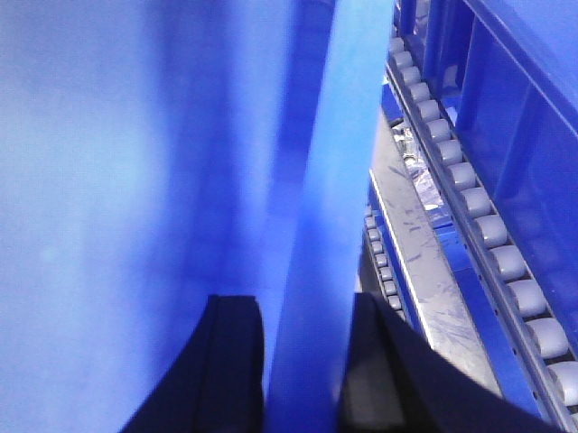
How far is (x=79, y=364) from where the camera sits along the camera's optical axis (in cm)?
24.2

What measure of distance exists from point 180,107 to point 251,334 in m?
0.22

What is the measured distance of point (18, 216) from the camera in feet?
0.88

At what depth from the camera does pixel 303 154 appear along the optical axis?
10.94 inches

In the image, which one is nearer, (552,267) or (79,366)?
(79,366)

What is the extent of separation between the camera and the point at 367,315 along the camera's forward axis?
0.314 ft

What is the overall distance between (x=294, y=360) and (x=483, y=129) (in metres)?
0.42

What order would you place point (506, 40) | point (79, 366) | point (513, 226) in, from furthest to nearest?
point (513, 226), point (506, 40), point (79, 366)

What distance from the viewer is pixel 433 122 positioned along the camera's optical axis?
1.666 ft

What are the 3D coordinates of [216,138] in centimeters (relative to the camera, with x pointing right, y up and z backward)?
(-4.5, 4.0, -27.7)

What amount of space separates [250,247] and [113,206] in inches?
3.31

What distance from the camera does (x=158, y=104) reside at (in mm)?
281

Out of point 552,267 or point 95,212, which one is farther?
point 552,267

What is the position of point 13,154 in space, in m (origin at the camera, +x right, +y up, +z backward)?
(-0.170, 0.029, -0.279)

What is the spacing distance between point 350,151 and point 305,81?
18.8 centimetres

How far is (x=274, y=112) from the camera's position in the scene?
28.1 centimetres

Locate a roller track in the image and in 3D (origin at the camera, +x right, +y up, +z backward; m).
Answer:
(492, 230), at (0.190, -0.026, -0.416)

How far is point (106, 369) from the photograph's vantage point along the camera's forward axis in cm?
24.1
